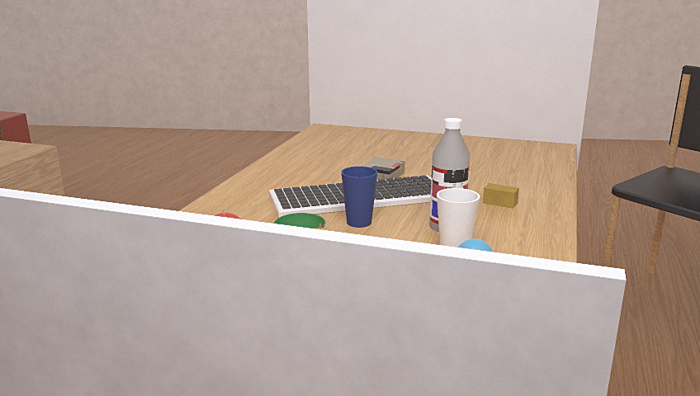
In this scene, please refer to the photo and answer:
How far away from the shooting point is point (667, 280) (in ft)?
8.56

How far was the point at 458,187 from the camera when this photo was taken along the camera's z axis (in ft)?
3.76

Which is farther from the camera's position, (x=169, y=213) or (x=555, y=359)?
(x=169, y=213)

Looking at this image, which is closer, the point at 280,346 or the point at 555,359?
the point at 555,359

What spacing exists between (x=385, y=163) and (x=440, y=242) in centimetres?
40.6

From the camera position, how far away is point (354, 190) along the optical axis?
46.04 inches

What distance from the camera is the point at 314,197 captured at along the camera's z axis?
1303 millimetres

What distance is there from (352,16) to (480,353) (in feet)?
4.52

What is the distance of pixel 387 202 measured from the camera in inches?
51.00

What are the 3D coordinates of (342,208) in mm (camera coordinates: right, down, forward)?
(-15, 20, 1273)

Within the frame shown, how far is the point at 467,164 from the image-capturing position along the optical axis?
114.3 cm

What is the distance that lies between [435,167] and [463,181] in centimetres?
5.6

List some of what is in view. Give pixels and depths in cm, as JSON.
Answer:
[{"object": "box", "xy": [386, 167], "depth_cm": 144.3}, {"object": "block", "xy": [500, 195], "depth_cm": 129.3}, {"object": "cup", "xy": [359, 195], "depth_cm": 117.1}]

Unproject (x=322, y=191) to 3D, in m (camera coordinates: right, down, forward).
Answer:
(-0.058, -0.013, 1.343)

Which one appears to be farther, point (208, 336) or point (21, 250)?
point (21, 250)

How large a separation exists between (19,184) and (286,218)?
109.3cm

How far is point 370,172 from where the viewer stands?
121.0cm

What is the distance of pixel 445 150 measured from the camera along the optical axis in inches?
44.52
